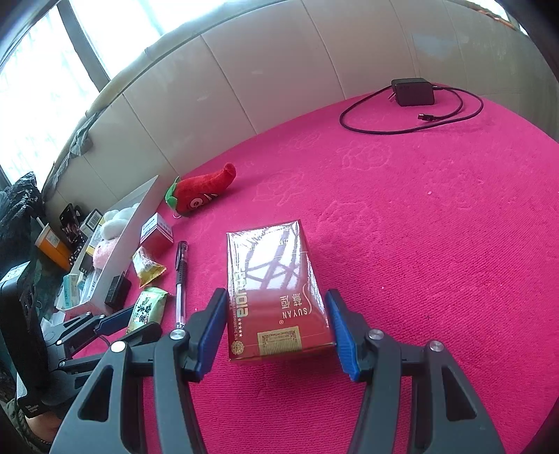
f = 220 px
Grasp planning: width of the red glossy cigarette carton? Tell me briefly.
=> Just about 4.8 cm.
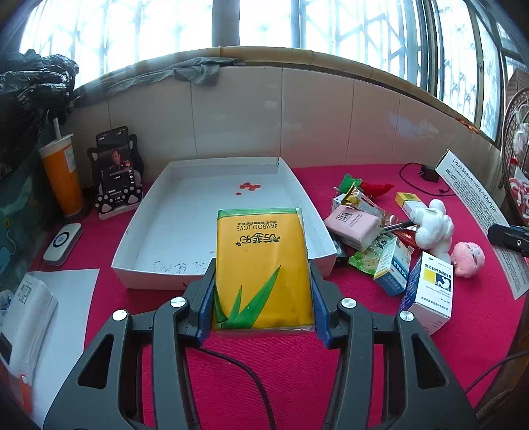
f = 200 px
Grasp planning: width of the yellow tissue pack? Tell me briefly.
=> Just about 4.6 cm.
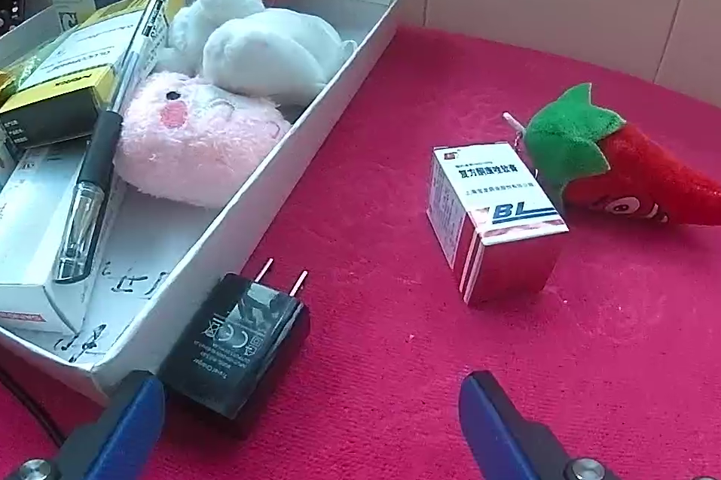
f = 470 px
Grasp planning: width of the black charger? Tell me briefly.
=> Just about 3.1 cm.
